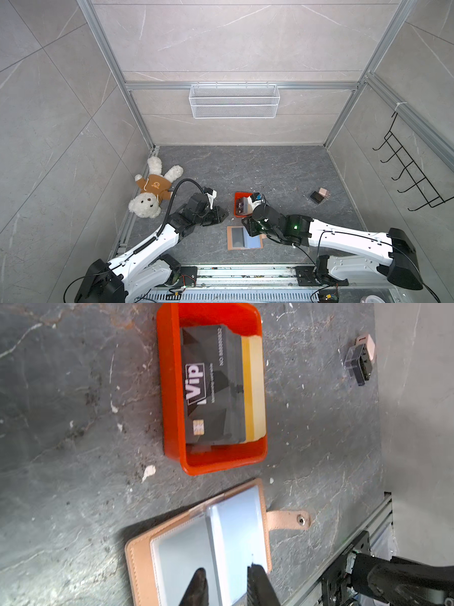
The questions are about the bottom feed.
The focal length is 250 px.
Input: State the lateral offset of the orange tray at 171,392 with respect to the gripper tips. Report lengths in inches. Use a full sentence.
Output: To line the gripper up with the orange tray at 171,392, it needs to move 1.6 in left.
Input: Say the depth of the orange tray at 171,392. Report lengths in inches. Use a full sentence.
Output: In camera coordinates, the orange tray at 171,392 has a depth of 7.1 in.
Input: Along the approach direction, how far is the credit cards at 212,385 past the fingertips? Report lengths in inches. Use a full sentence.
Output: Measured along the approach axis, the fingertips are short of the credit cards at 212,385 by 5.3 in.
